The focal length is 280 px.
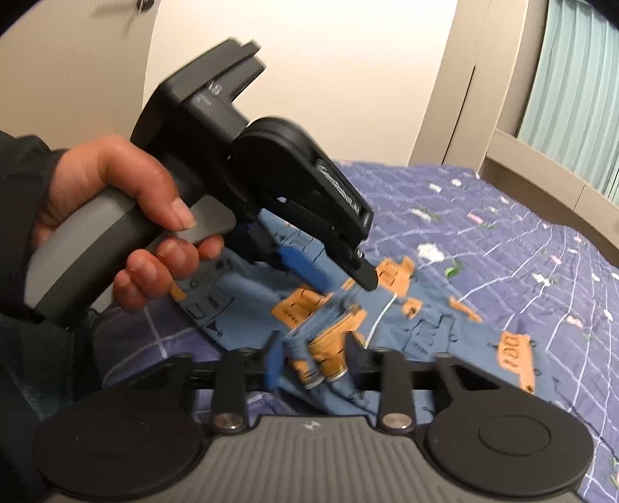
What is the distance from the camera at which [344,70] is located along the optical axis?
124.3 centimetres

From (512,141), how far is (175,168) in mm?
1924

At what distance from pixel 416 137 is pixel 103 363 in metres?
2.194

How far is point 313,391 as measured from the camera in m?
0.157

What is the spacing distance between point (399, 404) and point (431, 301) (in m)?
0.233

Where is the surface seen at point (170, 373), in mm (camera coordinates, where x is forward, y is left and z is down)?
(73, 42, 31)

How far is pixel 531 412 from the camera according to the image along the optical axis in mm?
48

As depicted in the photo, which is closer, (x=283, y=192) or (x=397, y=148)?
(x=283, y=192)

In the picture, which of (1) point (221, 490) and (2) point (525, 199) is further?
(2) point (525, 199)

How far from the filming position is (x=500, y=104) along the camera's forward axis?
130.1cm

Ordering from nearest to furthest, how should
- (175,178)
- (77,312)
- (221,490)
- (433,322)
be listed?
(221,490) → (77,312) → (175,178) → (433,322)

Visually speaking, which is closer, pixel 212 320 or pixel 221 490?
pixel 221 490

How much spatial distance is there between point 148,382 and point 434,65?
2.224 meters

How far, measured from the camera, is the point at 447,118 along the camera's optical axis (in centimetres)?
162.7

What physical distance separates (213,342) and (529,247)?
28.15 inches

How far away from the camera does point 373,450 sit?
4.7 cm

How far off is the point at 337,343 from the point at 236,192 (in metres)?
0.105

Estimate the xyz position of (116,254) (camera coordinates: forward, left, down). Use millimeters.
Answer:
(112, 93, -7)

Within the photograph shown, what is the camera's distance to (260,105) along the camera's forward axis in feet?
3.804

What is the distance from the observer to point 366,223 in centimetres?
15.7

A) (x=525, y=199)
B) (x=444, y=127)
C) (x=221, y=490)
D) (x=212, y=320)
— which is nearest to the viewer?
(x=221, y=490)

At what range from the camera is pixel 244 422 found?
0.055 metres

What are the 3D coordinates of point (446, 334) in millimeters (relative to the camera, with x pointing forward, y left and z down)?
(226, -115, 57)
